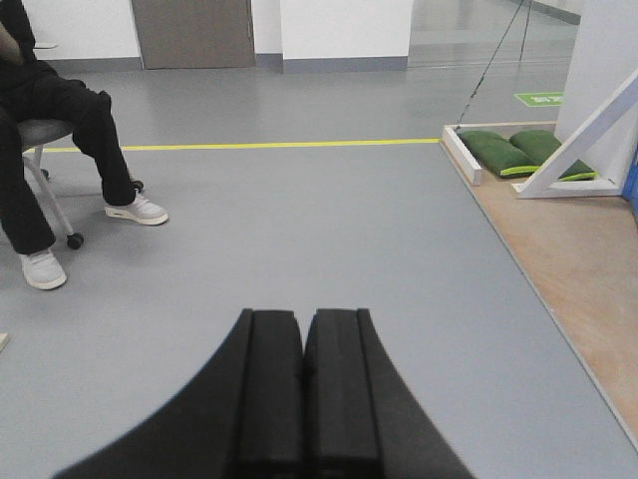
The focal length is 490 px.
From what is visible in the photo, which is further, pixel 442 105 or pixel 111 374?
pixel 442 105

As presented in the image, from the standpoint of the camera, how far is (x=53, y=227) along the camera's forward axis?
1.897m

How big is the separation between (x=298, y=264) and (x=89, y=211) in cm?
96.3

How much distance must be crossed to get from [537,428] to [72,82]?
5.563ft

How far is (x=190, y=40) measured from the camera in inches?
155.33

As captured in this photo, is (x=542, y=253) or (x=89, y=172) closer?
(x=542, y=253)

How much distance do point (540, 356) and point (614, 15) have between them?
1.459 metres

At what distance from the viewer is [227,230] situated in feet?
6.146

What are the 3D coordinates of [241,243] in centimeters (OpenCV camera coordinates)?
(-23.4, 9.4, 178.5)

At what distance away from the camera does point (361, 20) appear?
3621 millimetres

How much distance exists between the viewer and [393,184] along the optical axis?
2.152 m

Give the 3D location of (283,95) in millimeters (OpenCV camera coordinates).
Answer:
(-154, -830, 3342)

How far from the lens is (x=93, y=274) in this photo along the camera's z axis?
165.6 centimetres

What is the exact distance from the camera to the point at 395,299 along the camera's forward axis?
58.83 inches

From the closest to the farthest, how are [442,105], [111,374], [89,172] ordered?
[111,374]
[89,172]
[442,105]

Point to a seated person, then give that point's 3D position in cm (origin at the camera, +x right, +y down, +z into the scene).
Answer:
(92,118), at (-70.0, -32.6, 162.7)

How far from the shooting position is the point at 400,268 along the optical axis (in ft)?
5.333

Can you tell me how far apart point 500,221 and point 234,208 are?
1.034 metres
